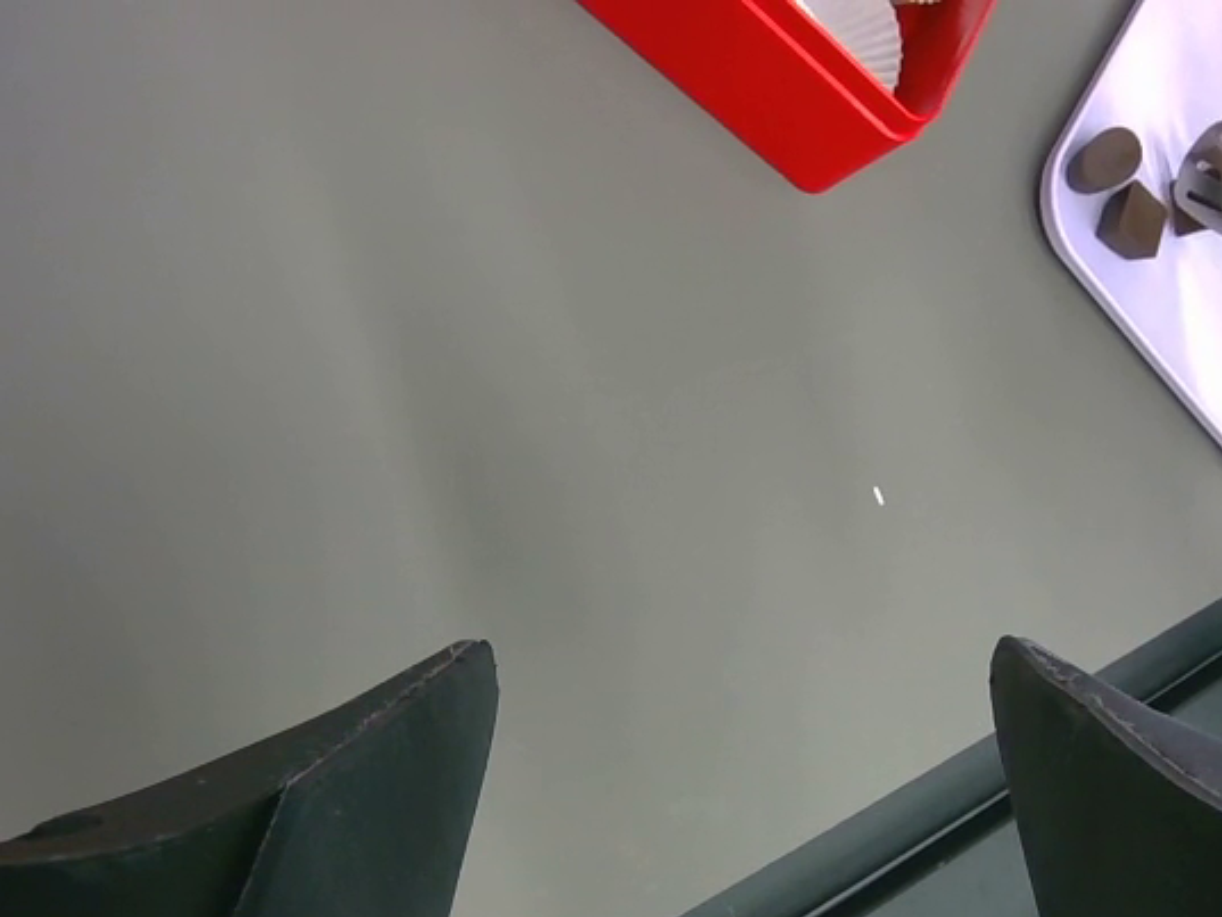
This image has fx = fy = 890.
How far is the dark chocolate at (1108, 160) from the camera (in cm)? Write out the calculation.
Real size: about 3.4 cm
Endpoints: (1079, 190), (1135, 134)
Apparent size = sqrt((1135 - 1079)^2 + (190 - 134)^2) = 79 px
Distance from the camera = focal length * real size / apparent size = 890 * 3.4 / 79 = 38.3 cm
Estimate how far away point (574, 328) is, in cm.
30.1
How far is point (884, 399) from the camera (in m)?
0.362
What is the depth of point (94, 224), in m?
0.238
